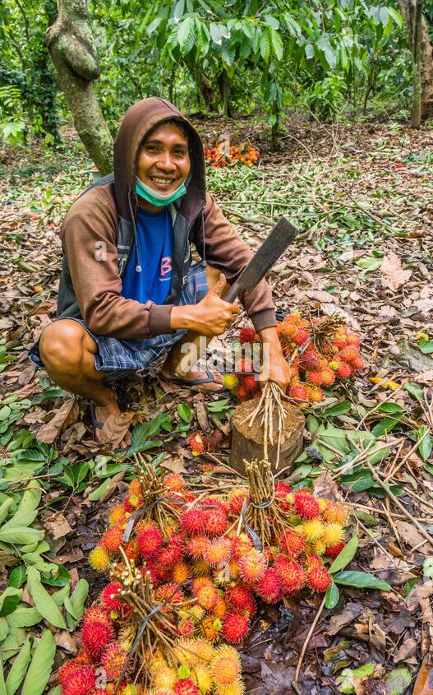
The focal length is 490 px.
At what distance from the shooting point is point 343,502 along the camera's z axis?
63.7 inches

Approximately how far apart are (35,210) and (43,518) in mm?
4044

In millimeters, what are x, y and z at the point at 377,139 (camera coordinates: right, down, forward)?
(2113, -2683, 6704)

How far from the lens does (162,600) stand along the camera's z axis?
3.88 feet

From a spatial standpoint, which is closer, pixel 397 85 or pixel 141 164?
pixel 141 164

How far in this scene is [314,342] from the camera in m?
2.12

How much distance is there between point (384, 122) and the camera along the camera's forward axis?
25.6ft

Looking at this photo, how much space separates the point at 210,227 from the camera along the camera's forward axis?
2155 millimetres

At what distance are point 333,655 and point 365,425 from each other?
95cm

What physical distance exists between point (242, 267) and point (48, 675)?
1.61 m

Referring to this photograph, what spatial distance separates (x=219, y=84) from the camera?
719 centimetres

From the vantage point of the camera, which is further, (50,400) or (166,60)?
(166,60)

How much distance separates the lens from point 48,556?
5.18 ft

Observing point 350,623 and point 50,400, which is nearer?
point 350,623

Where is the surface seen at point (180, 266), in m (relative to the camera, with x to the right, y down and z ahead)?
(-0.15, -0.34, 2.14)

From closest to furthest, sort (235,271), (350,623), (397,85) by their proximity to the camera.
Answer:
(350,623), (235,271), (397,85)

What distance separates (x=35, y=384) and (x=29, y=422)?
0.30 metres

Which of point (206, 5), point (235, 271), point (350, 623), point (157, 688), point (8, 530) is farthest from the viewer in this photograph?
point (206, 5)

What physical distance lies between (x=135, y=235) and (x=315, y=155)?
4818 millimetres

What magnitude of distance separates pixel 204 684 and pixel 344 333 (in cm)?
151

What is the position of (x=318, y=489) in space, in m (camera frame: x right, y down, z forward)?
(0.35, 0.50, 1.65)

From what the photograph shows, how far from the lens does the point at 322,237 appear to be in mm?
3714

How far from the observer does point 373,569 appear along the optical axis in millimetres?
1416
